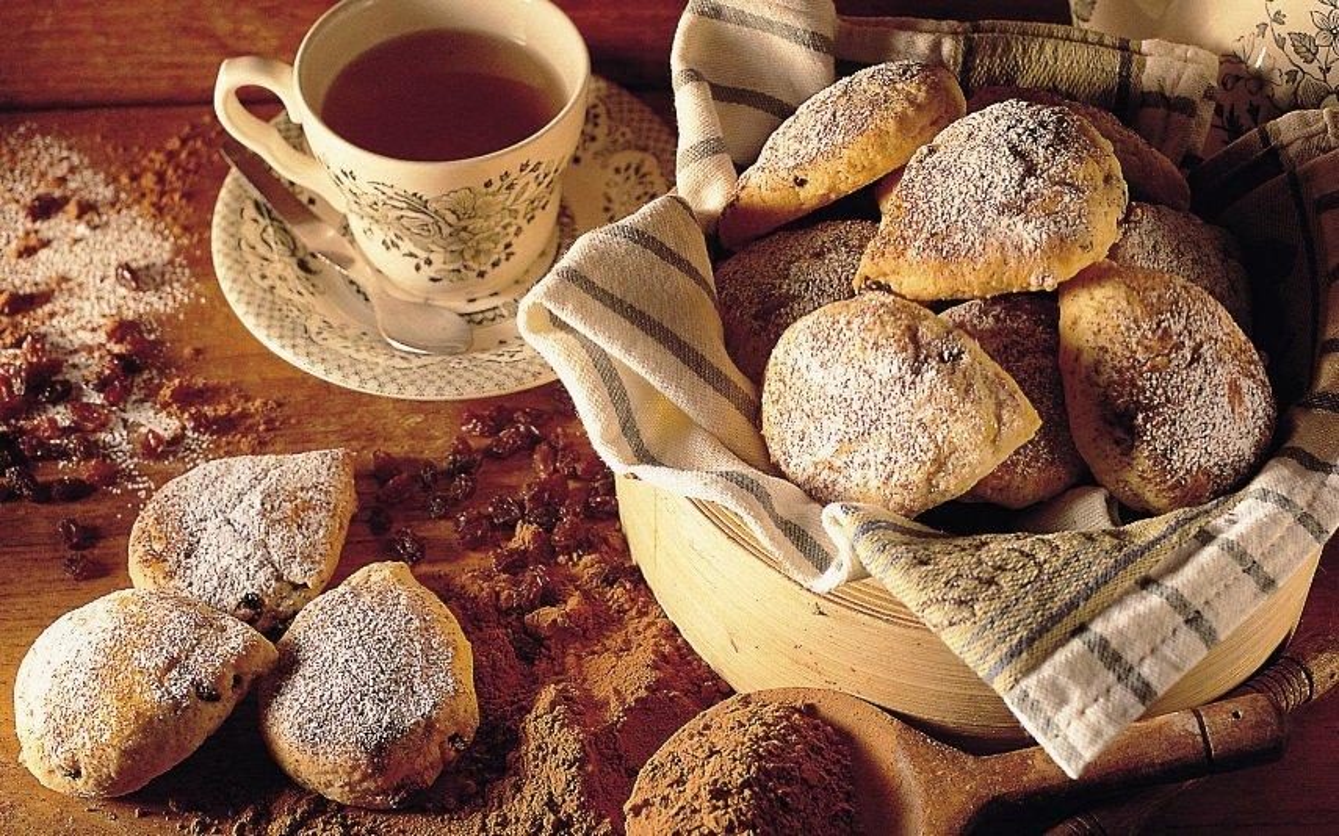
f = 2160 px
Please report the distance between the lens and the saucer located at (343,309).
~74.3 cm.

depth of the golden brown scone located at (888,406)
~57.7 cm.

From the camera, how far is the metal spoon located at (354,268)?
~74.6 cm.

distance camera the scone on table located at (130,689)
~62.4 cm.

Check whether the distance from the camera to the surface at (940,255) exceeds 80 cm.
No.

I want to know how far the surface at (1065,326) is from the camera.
~59.3 cm.

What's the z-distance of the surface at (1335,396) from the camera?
~59.2 cm.

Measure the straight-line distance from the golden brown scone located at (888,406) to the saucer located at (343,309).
~24.1 cm.

